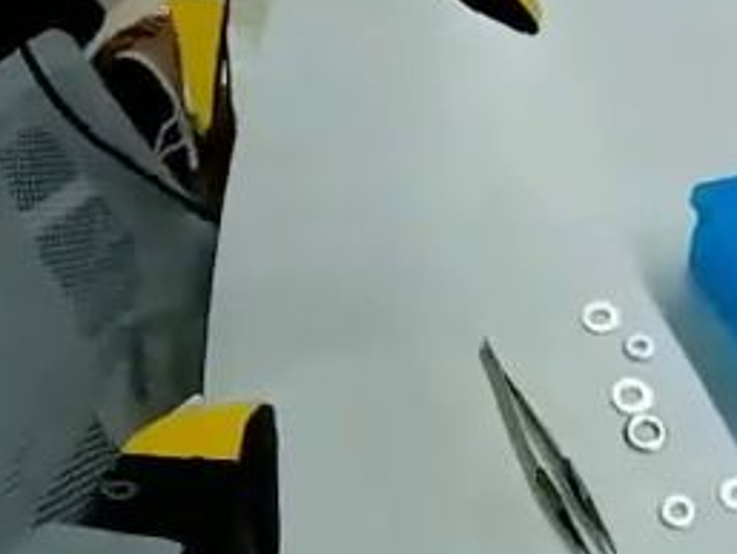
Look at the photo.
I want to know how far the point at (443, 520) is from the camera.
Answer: About 23.8 cm
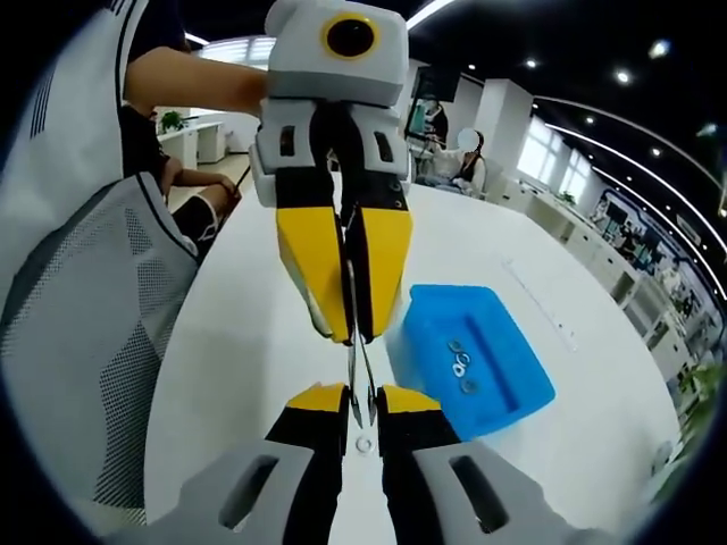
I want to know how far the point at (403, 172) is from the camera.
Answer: About 10.2 cm
